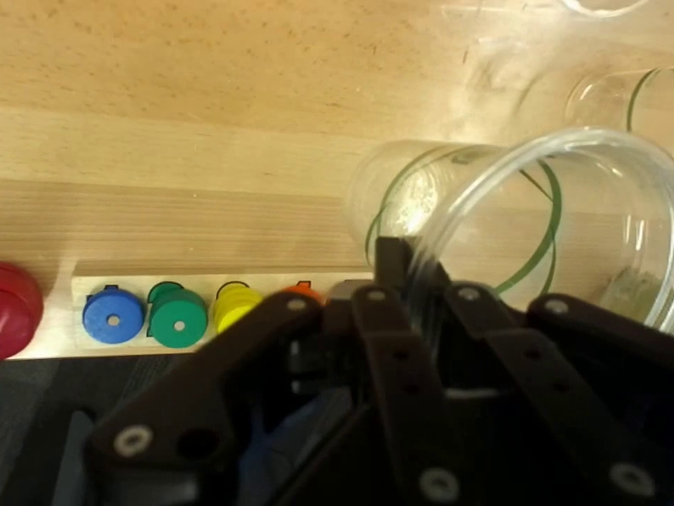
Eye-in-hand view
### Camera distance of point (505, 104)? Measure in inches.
14.9

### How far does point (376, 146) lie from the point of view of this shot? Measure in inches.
14.2

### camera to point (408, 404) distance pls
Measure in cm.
8.6

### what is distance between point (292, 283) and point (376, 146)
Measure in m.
0.114

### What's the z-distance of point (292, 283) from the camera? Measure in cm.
36.9

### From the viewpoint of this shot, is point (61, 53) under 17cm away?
No

